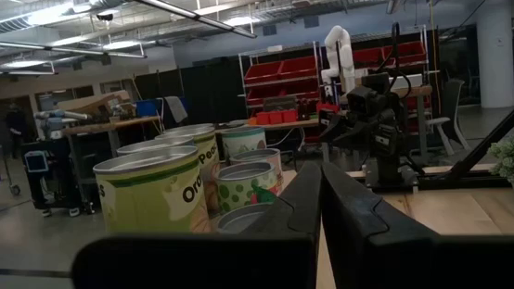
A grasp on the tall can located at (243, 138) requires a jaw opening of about 3 cm.
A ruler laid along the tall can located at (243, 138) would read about 6 cm.
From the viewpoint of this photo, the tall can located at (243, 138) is 41 cm away.
